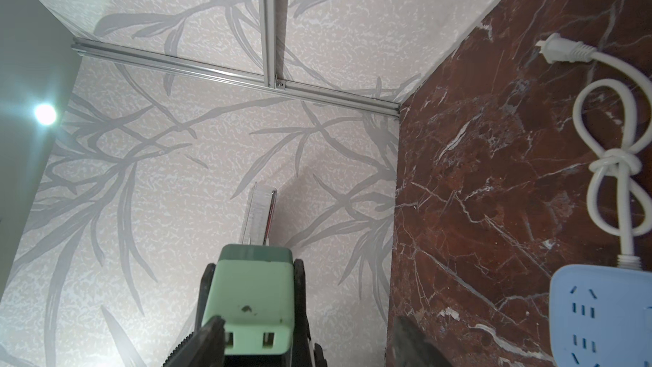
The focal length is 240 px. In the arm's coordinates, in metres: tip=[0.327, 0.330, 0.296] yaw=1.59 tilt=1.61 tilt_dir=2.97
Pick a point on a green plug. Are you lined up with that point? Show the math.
Green plug: at (251, 295)
Where the gripper would land if lowered vertically: right of the image
Gap right in the image ≈ -0.006 m
Gap up in the image ≈ 0.019 m
Image right, in the arm's axes = (cos(yaw), sin(yaw)) = (cos(1.59), sin(1.59)) = (-0.019, 1.000)
Image up, in the arm's axes = (-sin(yaw), cos(yaw)) = (-1.000, -0.019)
Move = gap right * image right + gap up * image up = -0.006 * (-0.019, 1.000) + 0.019 * (-1.000, -0.019) = (-0.019, -0.006) m
Target = tip + move = (0.327, 0.330) + (-0.019, -0.006) = (0.308, 0.324) m
Length of the move = sqrt((-0.019)^2 + (-0.006)^2) = 0.01992 m
Lined up (within 0.02 m)? 0.01992 < 0.02, so yes
